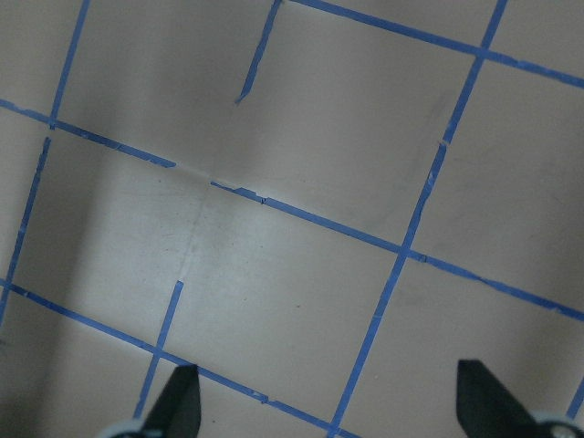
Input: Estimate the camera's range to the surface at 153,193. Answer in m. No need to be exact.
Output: Somewhere near 0.55 meters.
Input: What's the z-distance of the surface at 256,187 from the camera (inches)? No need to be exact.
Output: Approximately 21 inches.
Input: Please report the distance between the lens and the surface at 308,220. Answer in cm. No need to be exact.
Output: Close to 51 centimeters.
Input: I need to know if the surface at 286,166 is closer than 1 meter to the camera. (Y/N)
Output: Y.
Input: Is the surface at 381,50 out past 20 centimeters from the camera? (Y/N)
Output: Y.
